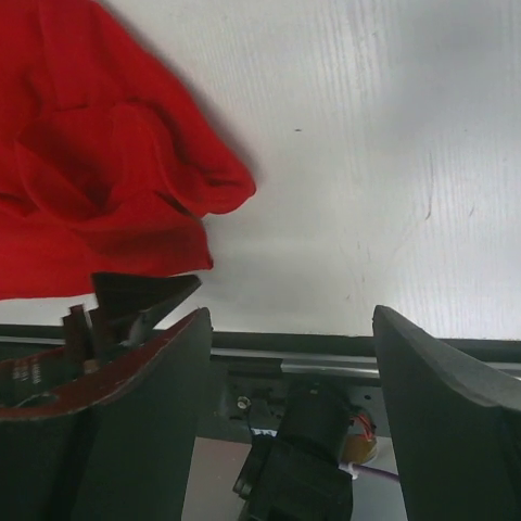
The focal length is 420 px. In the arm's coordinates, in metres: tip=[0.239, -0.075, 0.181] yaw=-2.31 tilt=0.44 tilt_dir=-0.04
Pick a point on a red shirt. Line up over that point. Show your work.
Red shirt: pixel (66, 163)
Where the gripper would land: (367, 166)
Offset right in the image ~ -0.240 m
Offset up in the image ~ -0.013 m
Image right, in the arm's axes = (cos(yaw), sin(yaw)) = (cos(-2.31), sin(-2.31)) = (-0.674, -0.739)
Image up, in the arm's axes = (-sin(yaw), cos(yaw)) = (0.739, -0.674)
Move = offset right * image right + offset up * image up = -0.240 * (-0.674, -0.739) + (-0.013) * (0.739, -0.674) = (0.152, 0.186) m
New position = tip + move = (0.239, -0.075) + (0.152, 0.186) = (0.391, 0.111) m
Distance to move = sqrt(0.152**2 + 0.186**2) = 0.240 m
Lined up before moving (within 0.02 m)? 0.240 >= 0.02, so no
